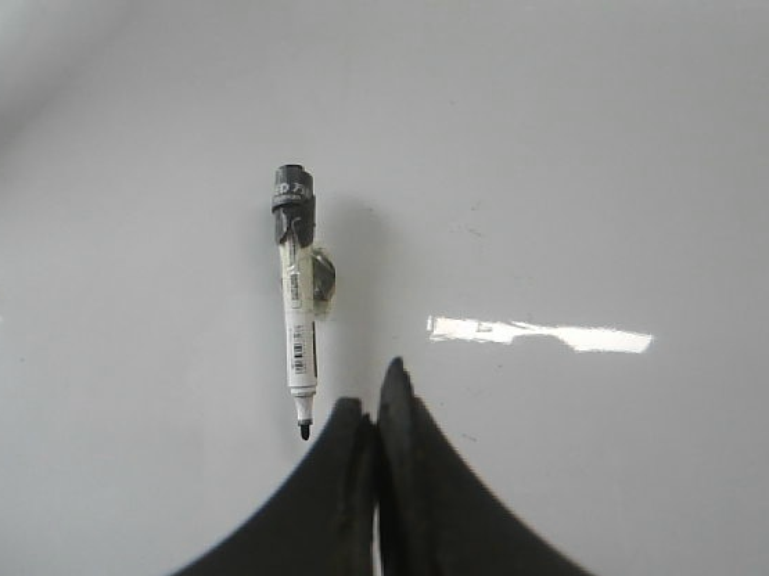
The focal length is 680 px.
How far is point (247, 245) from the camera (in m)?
0.362
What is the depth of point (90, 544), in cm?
34.1
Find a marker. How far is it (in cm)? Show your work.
Location: (293, 193)
Edge pixels: (293, 165), (297, 417)
Apparent span = √((297 - 293)² + (417 - 165)²) = 252 px
Physical span ≈ 12.8 cm
Distance from the camera = focal length × physical span / apparent span = 680 × 12.8 / 252 = 34.5 cm
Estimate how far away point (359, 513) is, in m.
0.087
